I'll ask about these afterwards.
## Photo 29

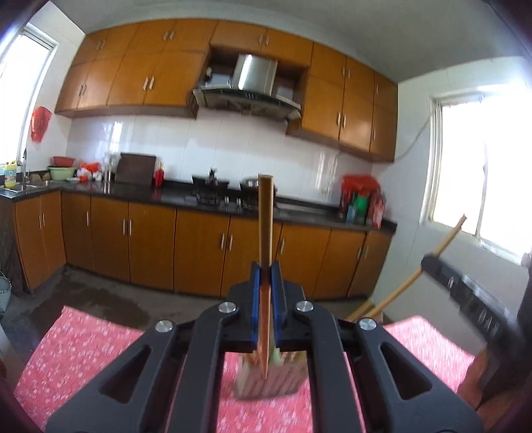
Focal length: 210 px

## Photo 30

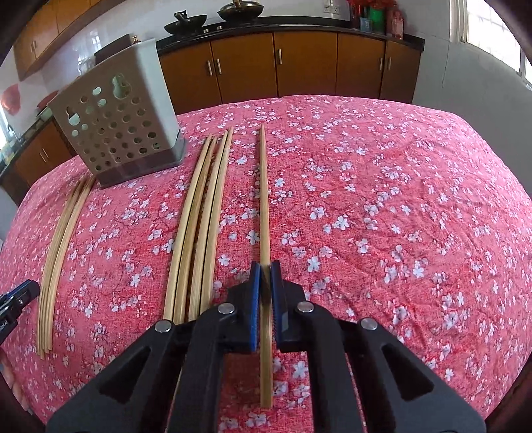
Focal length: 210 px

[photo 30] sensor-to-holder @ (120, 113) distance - 14 cm.
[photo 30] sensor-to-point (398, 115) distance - 26 cm.
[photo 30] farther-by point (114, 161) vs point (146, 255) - 4 cm.
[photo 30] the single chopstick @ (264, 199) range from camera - 16 cm.
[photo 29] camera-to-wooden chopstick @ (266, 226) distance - 10 cm.
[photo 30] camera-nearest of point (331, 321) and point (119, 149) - Point (331, 321).
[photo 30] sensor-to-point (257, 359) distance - 9 cm.
